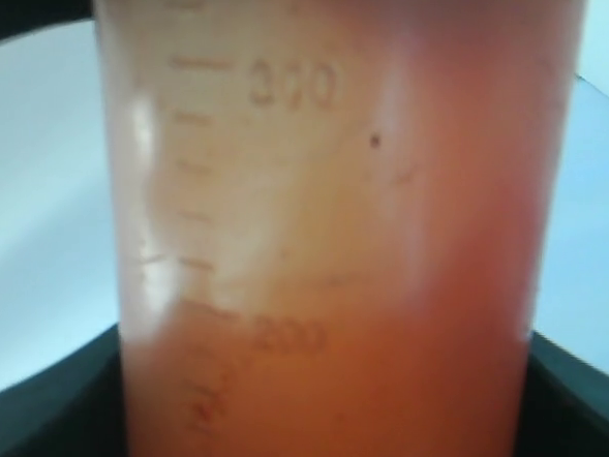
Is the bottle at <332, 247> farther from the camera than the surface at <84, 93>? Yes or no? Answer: no
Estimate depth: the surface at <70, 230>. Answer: 0.443 metres
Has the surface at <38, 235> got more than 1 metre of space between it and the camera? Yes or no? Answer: no
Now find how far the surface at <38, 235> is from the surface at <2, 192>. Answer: 0.044 metres
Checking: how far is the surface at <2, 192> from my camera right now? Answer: 0.428 metres
